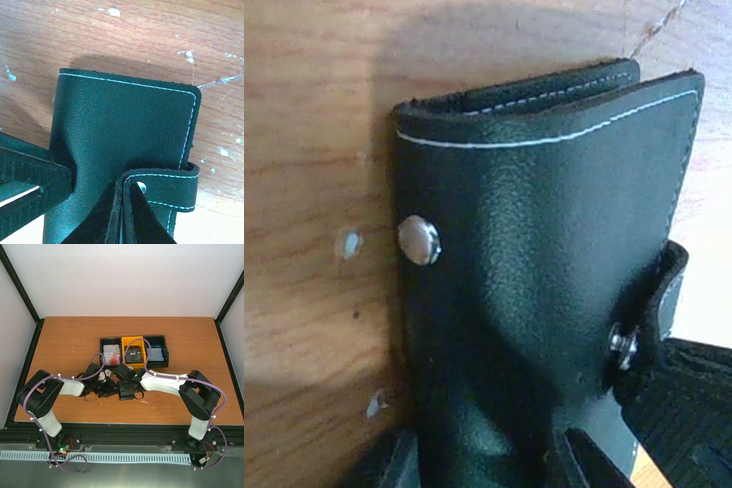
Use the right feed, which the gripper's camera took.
For the TCP to aim directly at the card holder at [536, 282], the required in-plane correction is 0.8 centimeters to the right and 3.4 centimeters up.
